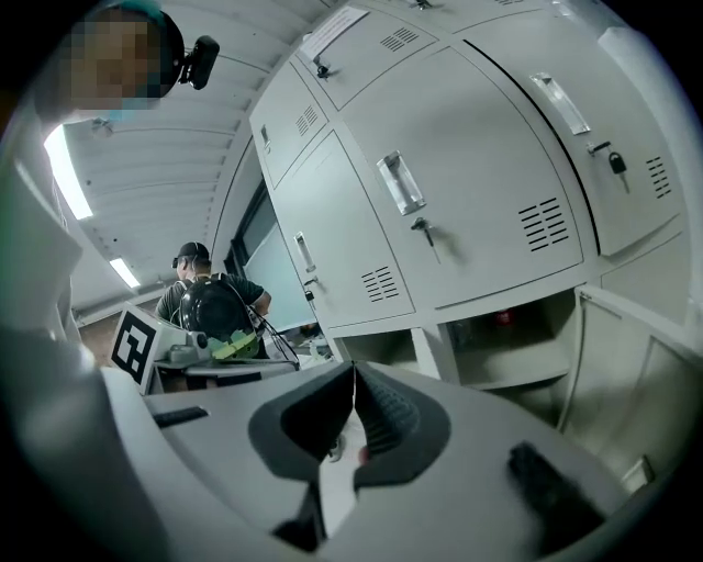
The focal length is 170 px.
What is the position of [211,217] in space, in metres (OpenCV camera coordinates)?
(-2.361, -1.042, 2.174)

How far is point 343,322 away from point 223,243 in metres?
3.488

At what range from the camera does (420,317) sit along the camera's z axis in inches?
11.56

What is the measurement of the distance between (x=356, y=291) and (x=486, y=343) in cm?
43.4

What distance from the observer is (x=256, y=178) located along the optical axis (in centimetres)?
170.1

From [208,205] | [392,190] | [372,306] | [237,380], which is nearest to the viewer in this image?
[237,380]

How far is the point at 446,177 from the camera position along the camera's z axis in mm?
207

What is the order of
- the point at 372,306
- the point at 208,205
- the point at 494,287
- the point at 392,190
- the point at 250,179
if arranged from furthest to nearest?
the point at 208,205 > the point at 250,179 > the point at 372,306 > the point at 392,190 > the point at 494,287

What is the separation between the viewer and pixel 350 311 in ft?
1.279

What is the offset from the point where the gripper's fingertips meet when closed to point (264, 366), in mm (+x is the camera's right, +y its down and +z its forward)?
(-79, 30, 32)

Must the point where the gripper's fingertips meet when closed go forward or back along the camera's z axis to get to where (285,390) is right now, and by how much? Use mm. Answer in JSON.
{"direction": "back", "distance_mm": 41}

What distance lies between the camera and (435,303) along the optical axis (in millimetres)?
267

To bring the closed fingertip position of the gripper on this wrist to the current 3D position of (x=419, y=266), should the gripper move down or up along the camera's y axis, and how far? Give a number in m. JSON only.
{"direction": "up", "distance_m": 0.077}

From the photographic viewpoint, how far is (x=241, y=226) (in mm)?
2474

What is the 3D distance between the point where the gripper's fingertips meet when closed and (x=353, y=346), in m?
0.419

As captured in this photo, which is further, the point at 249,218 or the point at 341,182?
the point at 249,218

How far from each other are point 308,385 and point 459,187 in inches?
11.43

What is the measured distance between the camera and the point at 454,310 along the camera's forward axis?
254mm

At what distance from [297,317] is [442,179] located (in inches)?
84.45

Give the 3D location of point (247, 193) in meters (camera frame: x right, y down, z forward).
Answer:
(-1.432, -1.177, 1.883)

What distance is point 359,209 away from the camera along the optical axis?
1.010ft

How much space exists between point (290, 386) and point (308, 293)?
1.150ft

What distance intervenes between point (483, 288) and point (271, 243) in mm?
2208

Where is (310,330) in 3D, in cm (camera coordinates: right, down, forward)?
(-74.9, 88.5, 277.8)

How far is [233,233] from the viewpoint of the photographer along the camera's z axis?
100.44 inches

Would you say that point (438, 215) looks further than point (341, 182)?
No

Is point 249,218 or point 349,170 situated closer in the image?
point 349,170
